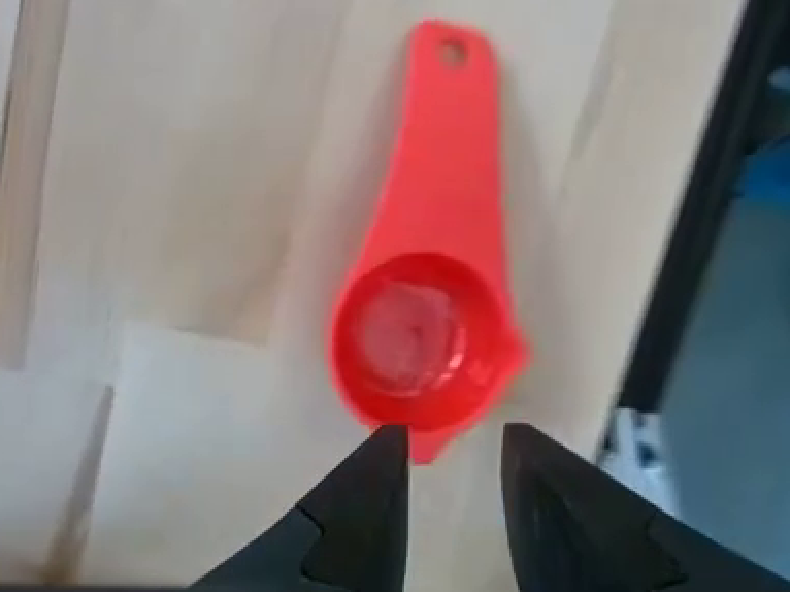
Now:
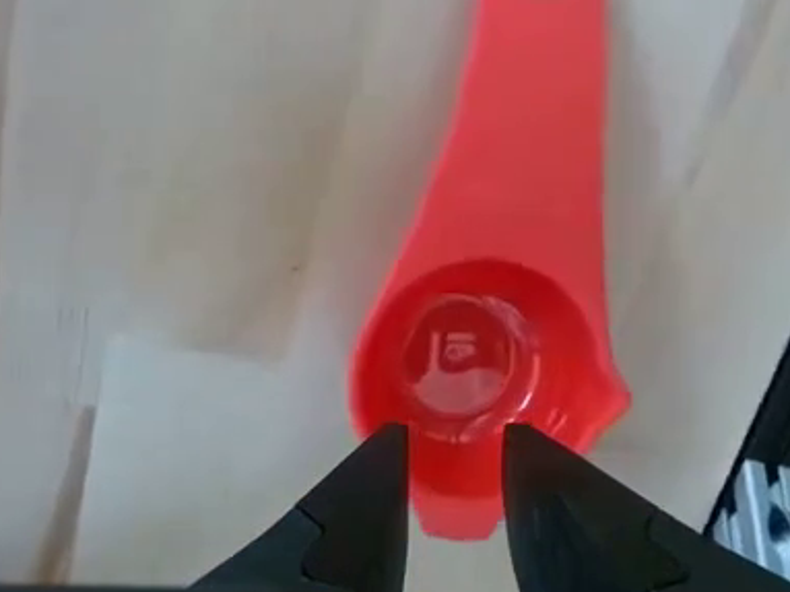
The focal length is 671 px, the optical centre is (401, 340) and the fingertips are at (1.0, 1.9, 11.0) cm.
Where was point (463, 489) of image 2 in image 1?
[412, 428]
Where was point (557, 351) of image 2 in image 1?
[477, 323]
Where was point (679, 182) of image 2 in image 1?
[555, 201]
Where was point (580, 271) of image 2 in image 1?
[490, 259]
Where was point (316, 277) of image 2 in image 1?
[290, 270]
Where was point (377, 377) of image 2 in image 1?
[345, 351]
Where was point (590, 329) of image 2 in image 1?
[500, 304]
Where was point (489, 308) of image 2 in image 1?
[423, 291]
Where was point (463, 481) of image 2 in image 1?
[412, 421]
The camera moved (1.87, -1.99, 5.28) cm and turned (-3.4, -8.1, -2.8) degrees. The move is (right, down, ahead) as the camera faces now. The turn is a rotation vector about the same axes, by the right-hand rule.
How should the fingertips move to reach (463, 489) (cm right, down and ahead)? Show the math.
Match in image 1: (412, 428)
Lens distortion: small
Without the rotation = (412, 428) rotated by (3.4, 8.1, 2.8) degrees = (504, 391)
Parallax in y = 391 − 489 = -98 px
Pixels from centre = 391 − 340 = 51 px
Depth = (focal length × move down − pixels from centre × move ahead) ÷ parallax = (671 × (-1.99) − 51 × 5.28) ÷ (-98) = (-1335.29 − 269.28) ÷ (-98) = -1604.57 ÷ (-98) = 16.4 cm
Right of the camera = (x − centre x) × depth ÷ focal length = (463 − 401) × 16.4 ÷ 671 = 1.5 cm
Down from the camera = (y − centre y) × depth ÷ focal length = (489 − 340) × 16.4 ÷ 671 = 3.6 cm
From the fingertips = (right, down, depth) − fingertips = (1.5, 3.6, 16.4) − (1.0, 1.9, 11.0) = (0.5, 1.7, 5.4) cm
Would the fingertips close on that exact spot? no
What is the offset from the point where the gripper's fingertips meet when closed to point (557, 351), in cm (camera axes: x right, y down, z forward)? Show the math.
Match in image 1: (477, 323)
Lens distortion: small
Without the rotation = (477, 323) rotated by (3.4, 8.1, 2.8) degrees = (577, 288)
Parallax in y = 288 − 351 = -63 px
Pixels from centre = 288 − 340 = -52 px
Depth = (focal length × move down − pixels from centre × move ahead) ÷ parallax = (671 × (-1.99) − (-52) × 5.28) ÷ (-63) = (-1335.29 − (-274.56)) ÷ (-63) = -1060.73 ÷ (-63) = 16.8 cm
Right of the camera = (x − centre x) × depth ÷ focal length = (557 − 401) × 16.8 ÷ 671 = 3.9 cm
Down from the camera = (y − centre y) × depth ÷ focal length = (351 − 340) × 16.8 ÷ 671 = 0.3 cm
From the fingertips = (right, down, depth) − fingertips = (3.9, 0.3, 16.8) − (1.0, 1.9, 11.0) = (2.9, -1.6, 5.8) cm
Would the fingertips close on that exact spot? no
